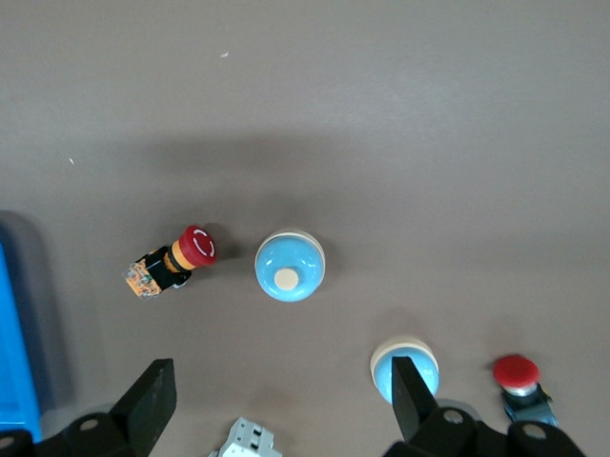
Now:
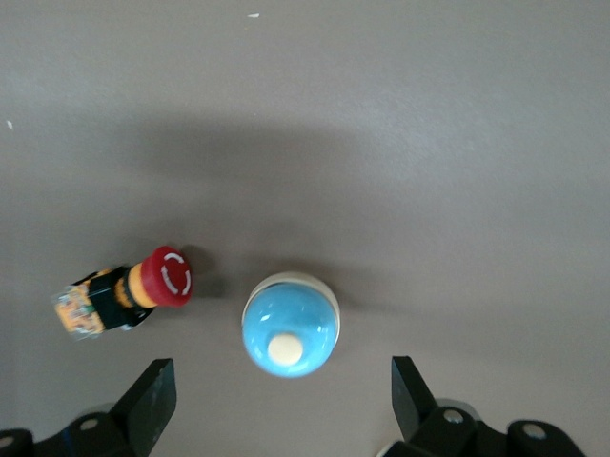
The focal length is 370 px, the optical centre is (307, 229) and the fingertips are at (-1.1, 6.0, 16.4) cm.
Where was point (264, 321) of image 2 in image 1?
[269, 264]
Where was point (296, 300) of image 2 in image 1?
[290, 245]
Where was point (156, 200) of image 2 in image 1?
[181, 195]
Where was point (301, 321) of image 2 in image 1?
[295, 259]
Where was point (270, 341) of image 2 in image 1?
[274, 275]
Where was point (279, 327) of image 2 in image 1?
[280, 264]
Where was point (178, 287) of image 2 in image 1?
[206, 251]
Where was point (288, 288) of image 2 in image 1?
[283, 238]
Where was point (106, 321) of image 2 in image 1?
[161, 284]
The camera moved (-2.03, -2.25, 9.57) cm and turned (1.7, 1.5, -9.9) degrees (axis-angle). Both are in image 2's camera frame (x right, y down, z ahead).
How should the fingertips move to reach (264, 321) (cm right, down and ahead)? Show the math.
Same point in image 1: (269, 264)
Lens distortion: small
Corrected for the turn = (269, 264) rotated by (-1.7, -1.5, 9.9) degrees = (253, 267)
Shift in y = 267 - 321 = -54 px
Pixels from centre = 267 - 229 = 38 px
Depth = (focal length * move down - pixels from centre * move ahead) / shift = (370 * (-2.25) - 38 * 9.57) / (-54) = (-832.5 - 363.66) / (-54) = -1196.16 / (-54) = 22.2 cm
Right of the camera = (x - centre x) * depth / focal length = (264 - 307) * 22.2 / 370 = -2.6 cm
Down from the camera = (y - centre y) * depth / focal length = (321 - 229) * 22.2 / 370 = 5.5 cm
From the fingertips = (right, down, depth) - fingertips = (-2.6, 5.5, 22.2) - (-1.1, 6.0, 16.4) = (-1.5, -0.5, 5.8) cm
Is that point where the fingertips would close? no
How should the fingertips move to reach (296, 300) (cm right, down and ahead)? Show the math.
Same point in image 1: (290, 245)
Lens distortion: small
Corrected for the turn = (290, 245) rotated by (-1.7, -1.5, 9.9) degrees = (277, 252)
Shift in y = 252 - 300 = -48 px
Pixels from centre = 252 - 229 = 23 px
Depth = (focal length * move down - pixels from centre * move ahead) / shift = (370 * (-2.25) - 23 * 9.57) / (-48) = (-832.5 - 220.11) / (-48) = -1052.61 / (-48) = 21.9 cm
Right of the camera = (x - centre x) * depth / focal length = (296 - 307) * 21.9 / 370 = -0.7 cm
Down from the camera = (y - centre y) * depth / focal length = (300 - 229) * 21.9 / 370 = 4.2 cm
From the fingertips = (right, down, depth) - fingertips = (-0.7, 4.2, 21.9) - (-1.1, 6.0, 16.4) = (0.4, -1.8, 5.5) cm
Is that point where the fingertips would close? no
